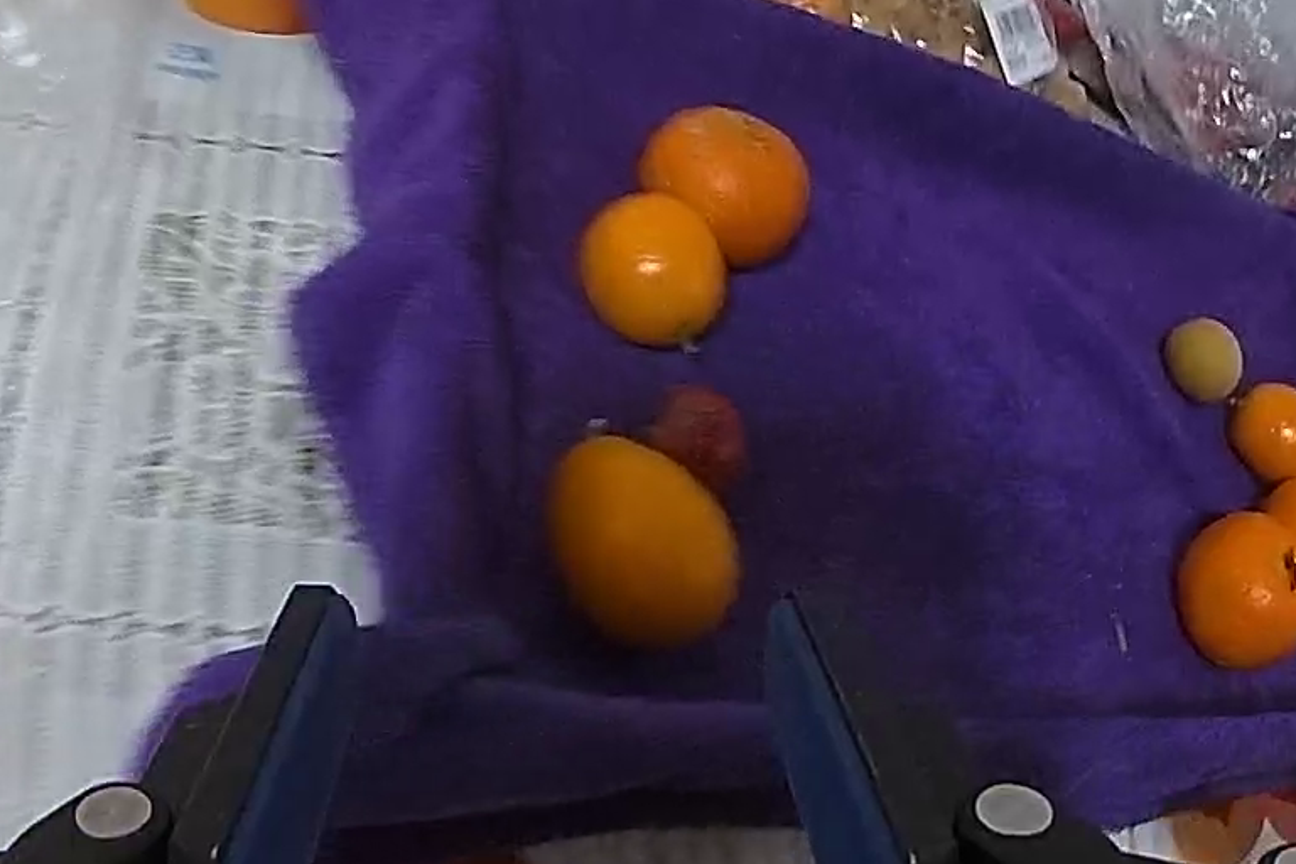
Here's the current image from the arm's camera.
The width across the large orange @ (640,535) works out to 0.032 metres.
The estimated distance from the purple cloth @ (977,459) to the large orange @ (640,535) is 0.117 metres.
